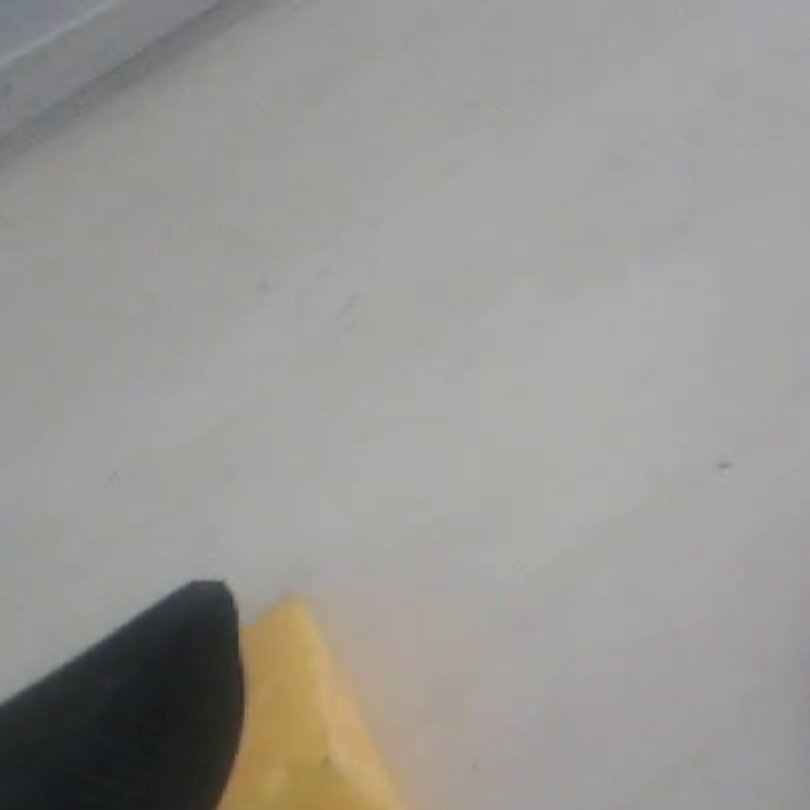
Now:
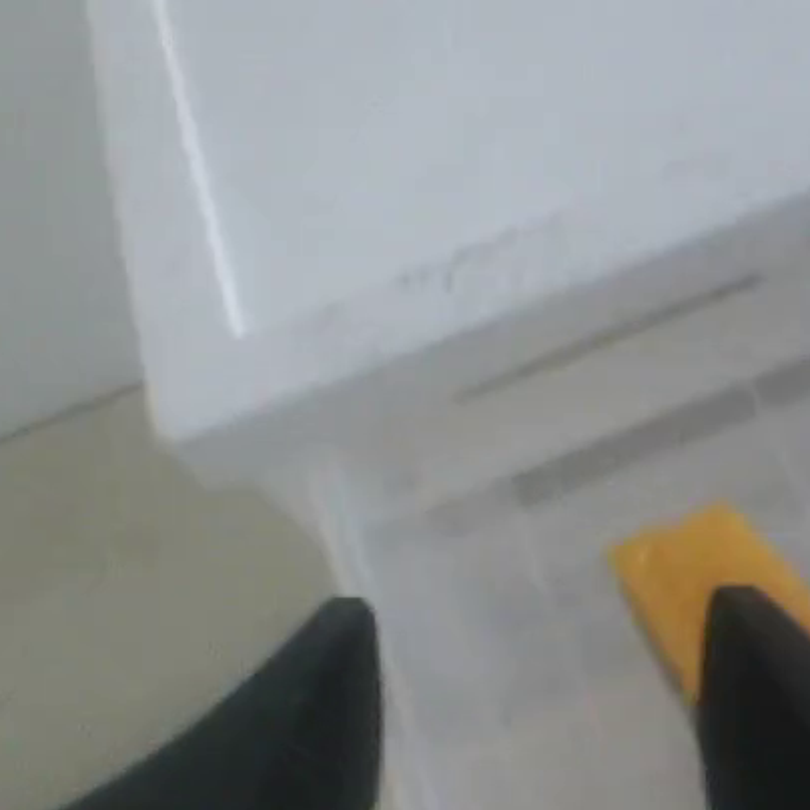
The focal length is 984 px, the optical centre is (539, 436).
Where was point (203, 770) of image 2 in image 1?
on the gripper
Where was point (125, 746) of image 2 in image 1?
on the gripper
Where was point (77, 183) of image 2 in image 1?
out of view
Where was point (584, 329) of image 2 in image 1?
out of view
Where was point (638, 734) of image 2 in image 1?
[114, 184]
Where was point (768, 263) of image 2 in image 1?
out of view
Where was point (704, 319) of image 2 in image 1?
out of view
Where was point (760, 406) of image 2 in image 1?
out of view
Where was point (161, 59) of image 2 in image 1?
out of view
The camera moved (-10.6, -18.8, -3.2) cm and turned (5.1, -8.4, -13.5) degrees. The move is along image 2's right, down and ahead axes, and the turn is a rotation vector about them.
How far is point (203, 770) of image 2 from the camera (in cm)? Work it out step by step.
In image 1: it moves with the camera, so can't triangulate
Depth ≈ 7.6 cm
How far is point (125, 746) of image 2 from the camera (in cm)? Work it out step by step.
In image 1: it moves with the camera, so can't triangulate
Depth ≈ 7.9 cm
